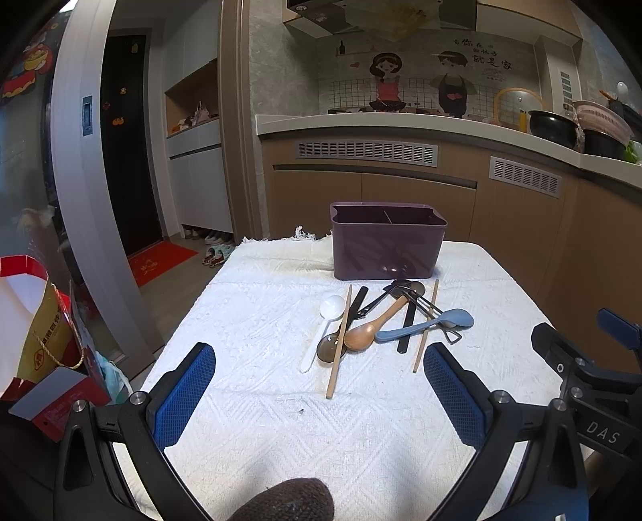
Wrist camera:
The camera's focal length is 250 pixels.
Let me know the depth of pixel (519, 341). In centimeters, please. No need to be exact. 26
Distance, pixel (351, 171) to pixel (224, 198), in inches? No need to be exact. 42
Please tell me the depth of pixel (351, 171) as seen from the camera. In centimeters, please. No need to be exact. 93
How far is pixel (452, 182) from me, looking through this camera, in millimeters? 750
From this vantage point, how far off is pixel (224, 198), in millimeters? 1610
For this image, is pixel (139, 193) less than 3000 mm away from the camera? yes
